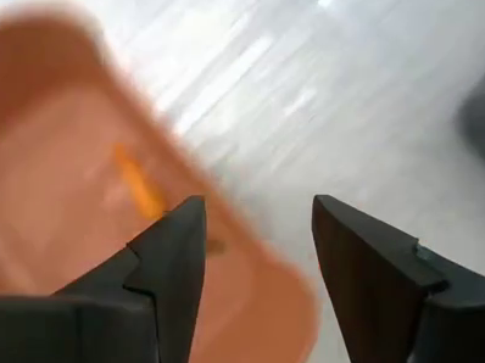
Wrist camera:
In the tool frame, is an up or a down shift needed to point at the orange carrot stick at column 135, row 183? down
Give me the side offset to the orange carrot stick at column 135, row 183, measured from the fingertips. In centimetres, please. 6.4 cm left
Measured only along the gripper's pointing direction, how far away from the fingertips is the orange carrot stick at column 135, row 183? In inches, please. 4.9 in
